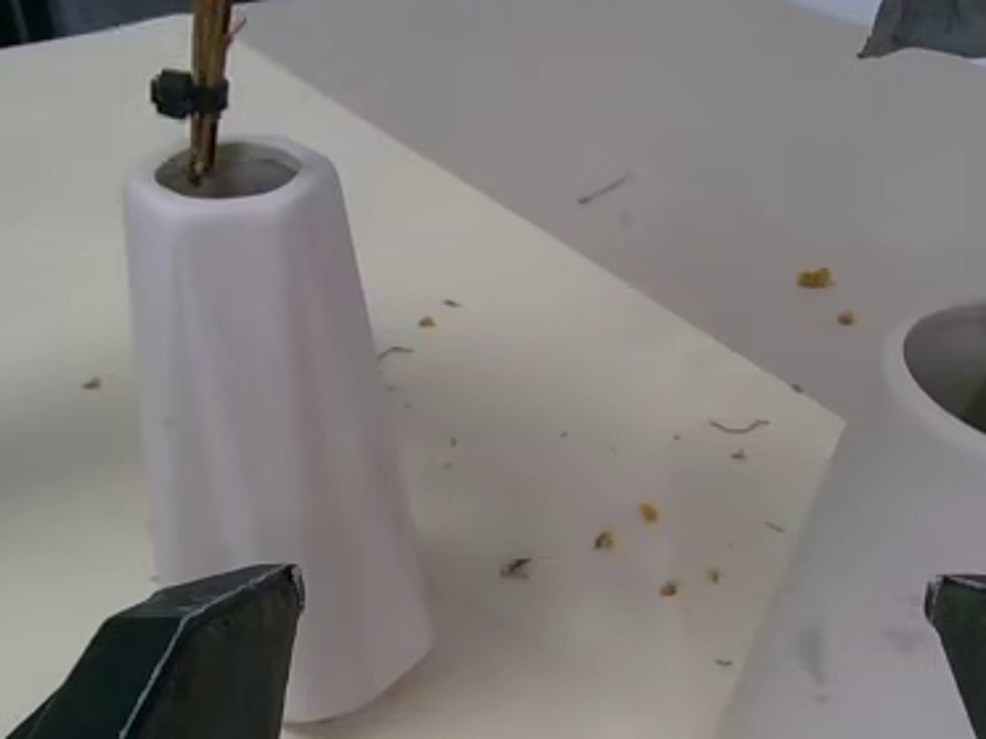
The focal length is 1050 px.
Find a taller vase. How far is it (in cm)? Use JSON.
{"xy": [269, 446], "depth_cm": 23.8}
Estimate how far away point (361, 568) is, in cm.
26.8
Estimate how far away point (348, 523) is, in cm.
25.9
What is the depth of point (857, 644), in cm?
20.3
